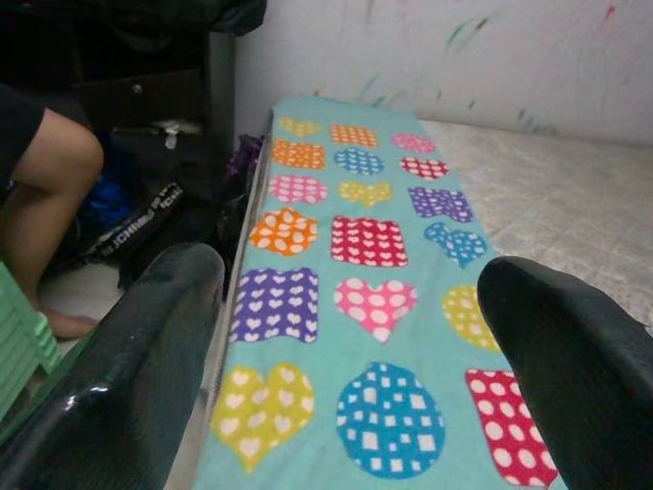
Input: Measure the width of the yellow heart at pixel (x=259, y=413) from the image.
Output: Approx. 11.7 centimetres
